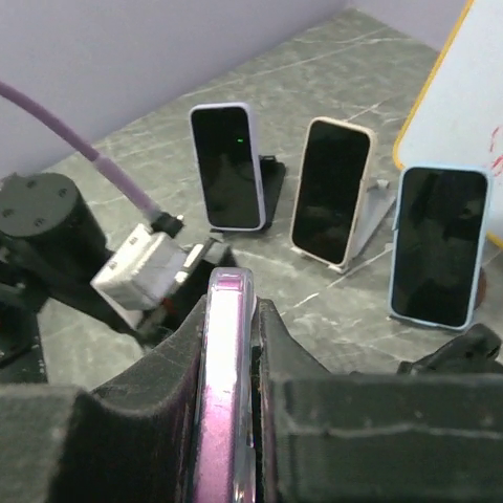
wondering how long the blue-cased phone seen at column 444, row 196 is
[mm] Around 150 millimetres long.
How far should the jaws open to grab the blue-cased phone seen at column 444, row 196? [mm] Looks like 74 millimetres.
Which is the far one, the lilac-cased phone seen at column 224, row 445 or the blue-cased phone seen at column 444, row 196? The blue-cased phone is farther.
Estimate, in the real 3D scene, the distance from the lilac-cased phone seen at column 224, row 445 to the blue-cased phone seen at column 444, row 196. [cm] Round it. Best guess: 36 centimetres.
